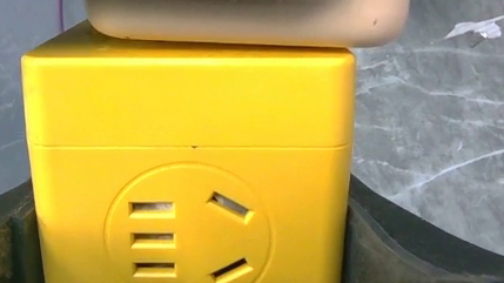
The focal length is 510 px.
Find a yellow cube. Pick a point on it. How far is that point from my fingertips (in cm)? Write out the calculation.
Where the fingertips would meet: pixel (202, 158), depth ≈ 14.9 cm
Yellow cube: pixel (188, 278), depth ≈ 9.6 cm
Forward = object depth - fingertip depth = 9.6 - 14.9 = -5.3 cm
Right of the fingertips ≈ -0.1 cm
Down from the fingertips ≈ 1.6 cm
Distance = sqrt(forward^2 + right^2 + down^2) = sqrt((-5.3)^2 + (-0.1)^2 + 1.6^2) = 5.5 cm
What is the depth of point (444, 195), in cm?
33.4
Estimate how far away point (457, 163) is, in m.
0.330
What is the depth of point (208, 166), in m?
0.090
